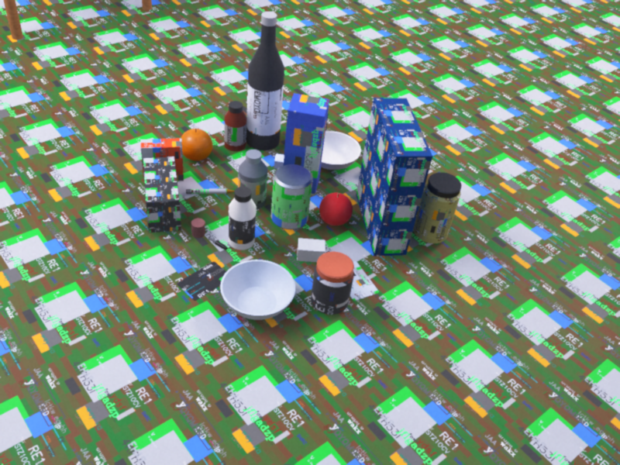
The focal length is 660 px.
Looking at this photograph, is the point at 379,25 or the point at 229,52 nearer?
the point at 229,52

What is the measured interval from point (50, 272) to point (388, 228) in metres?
0.607

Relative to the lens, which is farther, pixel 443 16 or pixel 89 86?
pixel 443 16

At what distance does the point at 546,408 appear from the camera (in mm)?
1038

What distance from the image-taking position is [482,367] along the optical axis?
108.5 cm

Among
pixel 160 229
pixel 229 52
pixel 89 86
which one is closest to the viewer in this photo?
pixel 160 229

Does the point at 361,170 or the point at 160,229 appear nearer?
the point at 160,229

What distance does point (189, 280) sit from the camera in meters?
1.164

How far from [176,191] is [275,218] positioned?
197 mm

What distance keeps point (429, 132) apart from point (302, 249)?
0.557 metres

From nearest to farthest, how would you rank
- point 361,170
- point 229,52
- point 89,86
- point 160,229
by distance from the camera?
point 160,229 < point 361,170 < point 89,86 < point 229,52

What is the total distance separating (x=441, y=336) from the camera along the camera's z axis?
3.690ft

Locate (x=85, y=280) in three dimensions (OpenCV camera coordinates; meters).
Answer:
(-0.391, 0.084, 1.143)

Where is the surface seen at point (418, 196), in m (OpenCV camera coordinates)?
(0.191, -0.064, 1.162)

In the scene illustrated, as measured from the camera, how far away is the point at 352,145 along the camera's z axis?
147.1 cm

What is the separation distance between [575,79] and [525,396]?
1.131 m

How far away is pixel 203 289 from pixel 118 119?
56.2 centimetres

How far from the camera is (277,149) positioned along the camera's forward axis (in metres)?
1.475

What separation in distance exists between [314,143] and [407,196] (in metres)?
0.231

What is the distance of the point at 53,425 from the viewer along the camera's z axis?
940 millimetres

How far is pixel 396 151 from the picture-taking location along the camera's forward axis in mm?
1102

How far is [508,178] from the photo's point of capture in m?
1.475

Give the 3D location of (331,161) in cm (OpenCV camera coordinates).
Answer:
(4.7, -15.7, 145.5)
